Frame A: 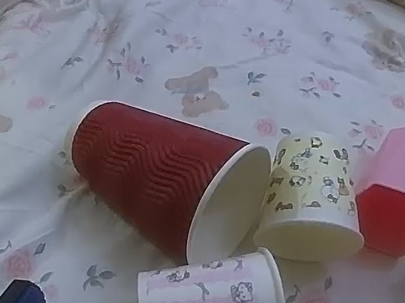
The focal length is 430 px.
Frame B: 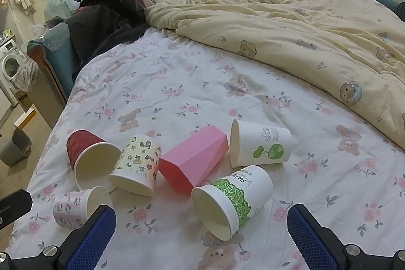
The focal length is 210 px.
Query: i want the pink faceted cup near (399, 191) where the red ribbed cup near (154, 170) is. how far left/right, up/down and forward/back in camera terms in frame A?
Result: 158 mm left, then 15 mm up, then 22 mm back
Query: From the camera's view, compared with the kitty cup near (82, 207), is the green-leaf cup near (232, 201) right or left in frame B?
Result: Right
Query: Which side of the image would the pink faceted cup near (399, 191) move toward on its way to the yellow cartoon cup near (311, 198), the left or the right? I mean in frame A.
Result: Left
